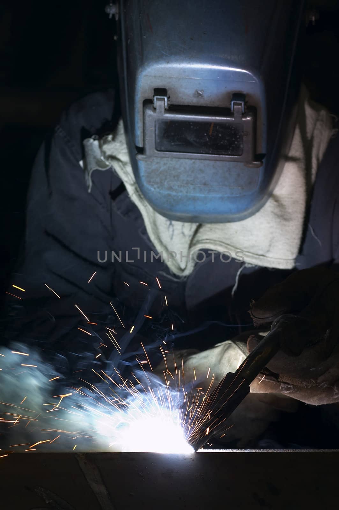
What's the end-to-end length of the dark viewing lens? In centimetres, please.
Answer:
10 centimetres
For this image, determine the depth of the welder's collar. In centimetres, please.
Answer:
88 centimetres
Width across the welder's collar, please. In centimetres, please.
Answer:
26 centimetres
